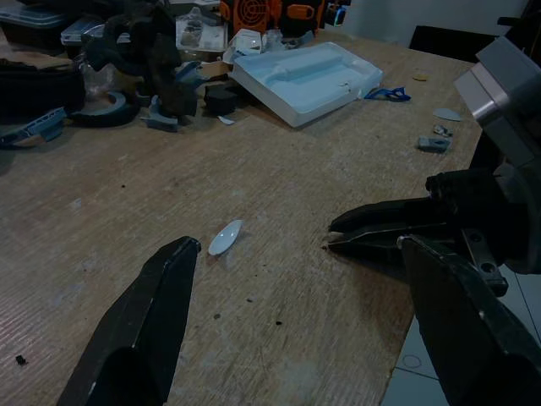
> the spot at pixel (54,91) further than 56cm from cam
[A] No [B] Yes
A
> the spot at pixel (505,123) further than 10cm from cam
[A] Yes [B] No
A
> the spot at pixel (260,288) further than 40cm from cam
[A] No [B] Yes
A
